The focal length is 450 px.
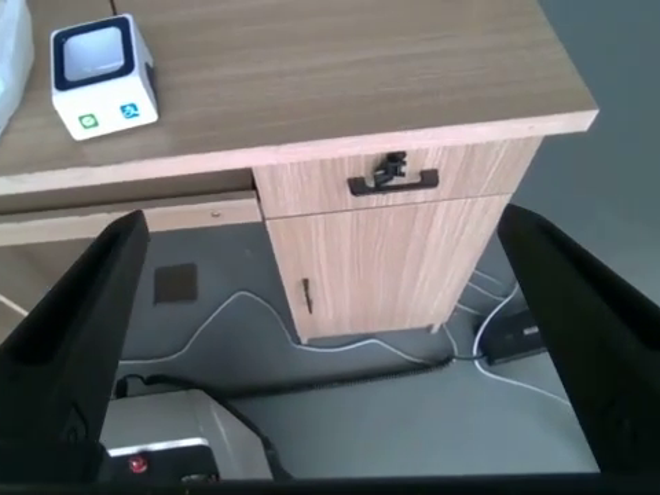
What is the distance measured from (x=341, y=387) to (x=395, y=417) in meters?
0.137

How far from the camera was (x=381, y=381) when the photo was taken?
1078 mm

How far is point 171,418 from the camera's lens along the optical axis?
792 mm

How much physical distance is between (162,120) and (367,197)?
25.6cm

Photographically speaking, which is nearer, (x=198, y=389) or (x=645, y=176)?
(x=198, y=389)

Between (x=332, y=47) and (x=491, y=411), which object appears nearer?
(x=332, y=47)

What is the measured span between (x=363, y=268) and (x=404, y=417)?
48.7cm

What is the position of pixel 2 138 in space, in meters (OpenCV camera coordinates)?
(-0.370, -0.124, 0.468)

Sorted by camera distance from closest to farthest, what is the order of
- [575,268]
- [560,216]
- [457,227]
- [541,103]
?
[575,268] < [541,103] < [457,227] < [560,216]

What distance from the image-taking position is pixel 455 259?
0.725m

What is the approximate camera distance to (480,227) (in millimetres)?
645

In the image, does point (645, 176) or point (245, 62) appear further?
point (645, 176)

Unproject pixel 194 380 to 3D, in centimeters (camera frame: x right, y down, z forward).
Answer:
(-30.5, 29.9, 98.5)

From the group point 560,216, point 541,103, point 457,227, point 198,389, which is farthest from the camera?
point 560,216

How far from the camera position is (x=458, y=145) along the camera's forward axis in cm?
49.9

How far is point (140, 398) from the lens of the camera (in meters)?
0.828

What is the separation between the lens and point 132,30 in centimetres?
45.5

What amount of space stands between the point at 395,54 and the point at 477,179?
17.5 cm

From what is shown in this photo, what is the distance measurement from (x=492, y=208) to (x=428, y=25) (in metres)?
0.244

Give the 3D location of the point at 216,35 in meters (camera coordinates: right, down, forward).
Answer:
(-0.141, -0.266, 0.545)

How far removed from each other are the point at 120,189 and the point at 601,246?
3.882ft

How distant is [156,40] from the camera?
544 mm

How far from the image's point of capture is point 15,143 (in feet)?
1.523
